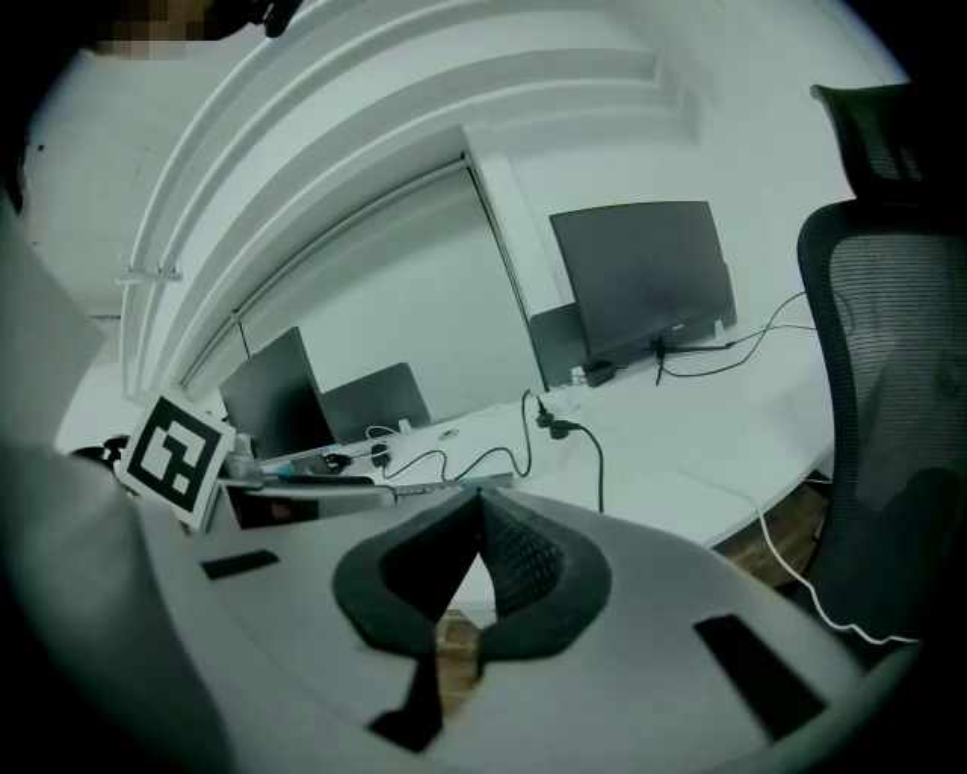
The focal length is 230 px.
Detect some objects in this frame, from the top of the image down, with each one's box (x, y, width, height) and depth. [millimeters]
- black computer monitor: [551, 201, 185, 160]; 484 mm
- black computer monitor: [530, 304, 58, 85]; 665 mm
- black computer monitor: [320, 363, 111, 81]; 769 mm
- black power cable: [550, 420, 54, 94]; 399 mm
- black power plug: [550, 420, 32, 20]; 399 mm
- black power plug: [370, 443, 21, 27]; 612 mm

